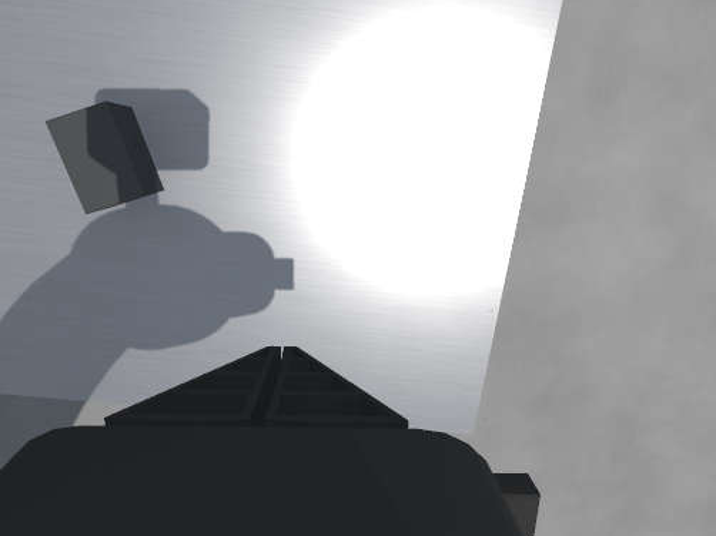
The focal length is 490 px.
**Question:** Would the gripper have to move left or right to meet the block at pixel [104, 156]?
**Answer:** In the photo, the block at pixel [104, 156] is found to the left of the gripper.

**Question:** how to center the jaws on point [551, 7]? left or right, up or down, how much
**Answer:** In the wrist camera view, aligning the jaws with point [551, 7] takes a move of 4.6 in to the right and 4.6 in up.

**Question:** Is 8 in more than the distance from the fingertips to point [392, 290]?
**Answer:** Yep.

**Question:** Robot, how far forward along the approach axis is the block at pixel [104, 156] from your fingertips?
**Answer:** The gripper's remaining advance to be level with the block at pixel [104, 156] is 3.7 in.

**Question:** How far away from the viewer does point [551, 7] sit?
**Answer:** Point [551, 7] has a depth from the camera of 9.0 in.

